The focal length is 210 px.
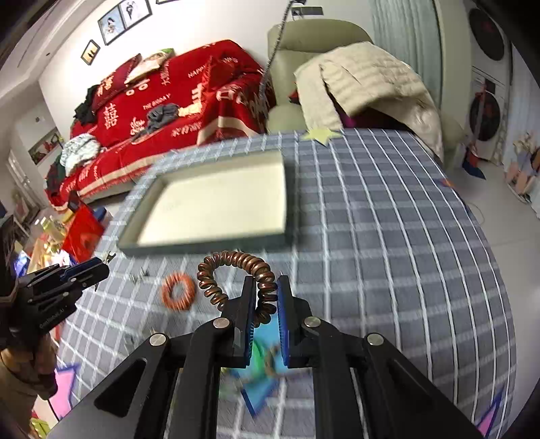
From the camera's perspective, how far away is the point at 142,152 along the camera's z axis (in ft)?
3.72

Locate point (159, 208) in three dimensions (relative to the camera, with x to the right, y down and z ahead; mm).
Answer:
(-216, -45, 390)

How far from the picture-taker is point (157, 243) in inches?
10.86

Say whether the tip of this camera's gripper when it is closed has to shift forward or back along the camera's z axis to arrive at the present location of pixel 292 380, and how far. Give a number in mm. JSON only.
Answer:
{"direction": "forward", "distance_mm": 34}

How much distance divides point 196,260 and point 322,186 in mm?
231

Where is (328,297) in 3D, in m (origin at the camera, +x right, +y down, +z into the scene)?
(0.071, 0.074, 0.214)

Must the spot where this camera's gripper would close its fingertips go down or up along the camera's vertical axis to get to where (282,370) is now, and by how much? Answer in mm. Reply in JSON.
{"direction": "down", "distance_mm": 102}

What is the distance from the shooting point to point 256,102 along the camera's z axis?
1.02 metres

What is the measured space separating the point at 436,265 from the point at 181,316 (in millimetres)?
336

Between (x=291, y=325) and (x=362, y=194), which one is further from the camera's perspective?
(x=362, y=194)

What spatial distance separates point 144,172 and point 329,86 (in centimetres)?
123.2

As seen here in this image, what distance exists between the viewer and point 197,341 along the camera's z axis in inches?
2.41

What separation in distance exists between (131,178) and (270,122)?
1.14m

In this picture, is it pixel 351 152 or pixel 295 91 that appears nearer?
pixel 351 152

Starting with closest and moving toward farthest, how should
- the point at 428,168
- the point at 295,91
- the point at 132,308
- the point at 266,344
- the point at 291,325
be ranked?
the point at 291,325 → the point at 266,344 → the point at 132,308 → the point at 428,168 → the point at 295,91

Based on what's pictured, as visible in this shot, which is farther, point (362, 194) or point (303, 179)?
point (303, 179)

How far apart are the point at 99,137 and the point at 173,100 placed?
1.09 metres

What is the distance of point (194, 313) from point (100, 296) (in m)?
0.22

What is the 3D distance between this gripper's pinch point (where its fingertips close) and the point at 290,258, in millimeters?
133

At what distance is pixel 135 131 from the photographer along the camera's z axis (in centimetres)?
149.3

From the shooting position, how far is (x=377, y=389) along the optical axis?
1.57 inches

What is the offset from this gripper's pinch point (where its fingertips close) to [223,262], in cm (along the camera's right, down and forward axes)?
(-3.0, -1.5, 1.3)

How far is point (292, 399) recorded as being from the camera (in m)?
0.15

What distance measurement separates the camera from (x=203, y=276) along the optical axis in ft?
0.43

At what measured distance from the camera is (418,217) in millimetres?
252

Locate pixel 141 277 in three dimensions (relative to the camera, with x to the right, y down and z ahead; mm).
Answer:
(-196, 75, 285)

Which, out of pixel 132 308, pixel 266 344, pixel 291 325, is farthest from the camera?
pixel 132 308
